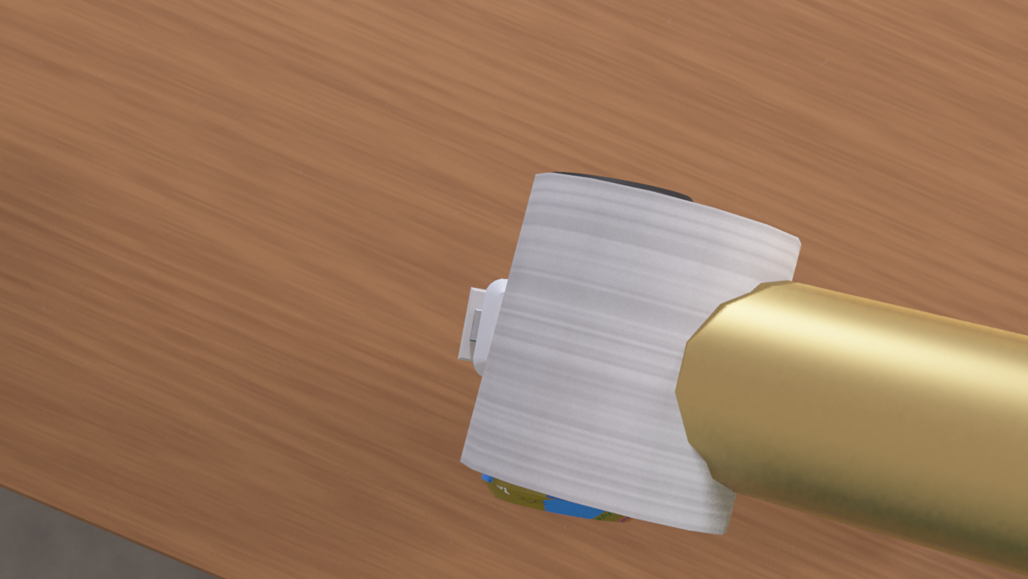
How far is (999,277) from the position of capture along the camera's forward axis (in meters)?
1.04

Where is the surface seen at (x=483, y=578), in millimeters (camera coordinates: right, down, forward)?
(-17, 164, 1033)

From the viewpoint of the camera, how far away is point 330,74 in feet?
3.41

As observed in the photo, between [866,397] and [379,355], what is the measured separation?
0.58 m

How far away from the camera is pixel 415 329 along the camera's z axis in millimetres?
1037

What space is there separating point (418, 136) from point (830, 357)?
0.58m

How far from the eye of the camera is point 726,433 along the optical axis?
49.6 centimetres

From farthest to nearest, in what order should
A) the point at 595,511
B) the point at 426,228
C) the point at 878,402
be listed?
the point at 426,228 > the point at 595,511 > the point at 878,402

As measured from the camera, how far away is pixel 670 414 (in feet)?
1.64

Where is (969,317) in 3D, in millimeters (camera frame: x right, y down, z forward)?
(259, 16, 1038)

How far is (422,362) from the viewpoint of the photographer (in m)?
1.04

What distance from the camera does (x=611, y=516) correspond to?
2.439ft

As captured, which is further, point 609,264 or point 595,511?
point 595,511

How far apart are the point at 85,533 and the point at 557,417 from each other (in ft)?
3.98

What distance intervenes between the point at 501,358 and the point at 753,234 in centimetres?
8.0

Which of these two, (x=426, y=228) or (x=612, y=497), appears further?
(x=426, y=228)

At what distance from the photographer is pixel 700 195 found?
1039 mm

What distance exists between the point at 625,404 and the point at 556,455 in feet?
0.08

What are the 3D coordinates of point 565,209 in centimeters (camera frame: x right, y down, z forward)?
(1.5, -2.2, 51.3)

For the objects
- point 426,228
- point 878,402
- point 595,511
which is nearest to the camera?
point 878,402

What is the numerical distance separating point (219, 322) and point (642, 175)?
254mm

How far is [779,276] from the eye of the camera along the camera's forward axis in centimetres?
51.8

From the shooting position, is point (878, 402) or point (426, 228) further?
point (426, 228)
